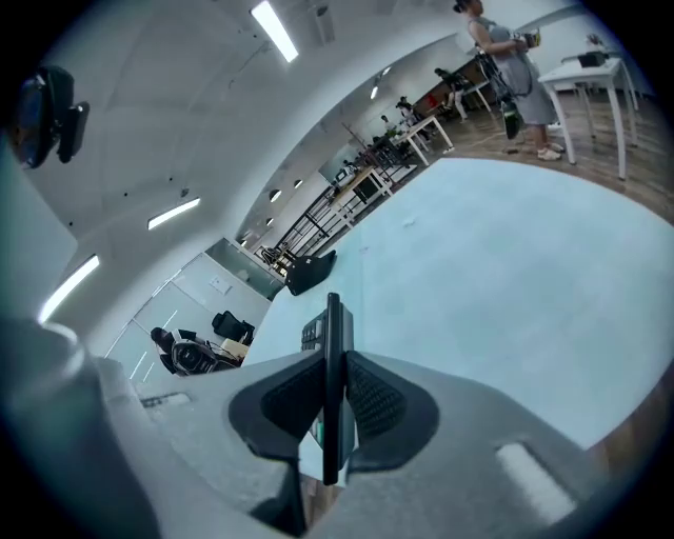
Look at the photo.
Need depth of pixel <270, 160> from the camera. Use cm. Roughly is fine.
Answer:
about 299 centimetres
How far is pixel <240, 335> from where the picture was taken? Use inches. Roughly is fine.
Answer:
about 105 inches
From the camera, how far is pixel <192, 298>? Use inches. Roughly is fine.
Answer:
about 98 inches
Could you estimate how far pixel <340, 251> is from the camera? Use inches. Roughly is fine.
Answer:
about 25 inches
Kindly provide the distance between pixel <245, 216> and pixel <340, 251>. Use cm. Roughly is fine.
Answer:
about 423 centimetres
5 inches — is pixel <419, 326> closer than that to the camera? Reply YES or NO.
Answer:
NO
